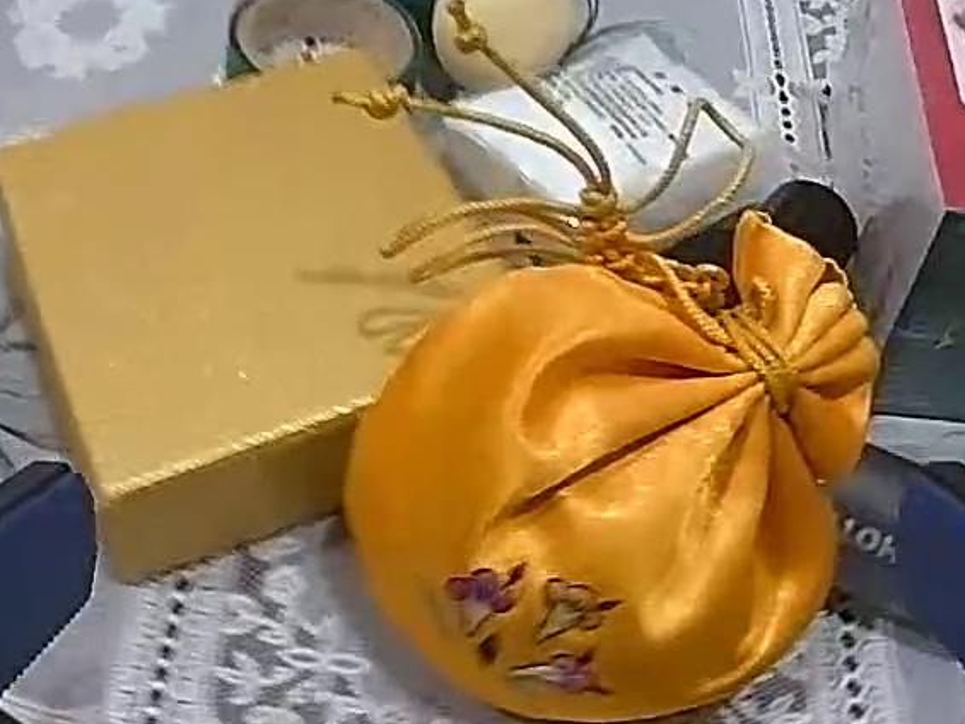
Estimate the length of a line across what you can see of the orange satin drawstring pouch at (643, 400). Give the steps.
True size ≈ 7.8 cm
Opposite edges: (377, 398), (871, 402)
Size in the image = √((871 − 377)² + (402 − 398)²) = 494 px
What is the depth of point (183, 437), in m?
0.201
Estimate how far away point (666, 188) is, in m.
0.258
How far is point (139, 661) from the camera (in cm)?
20.2
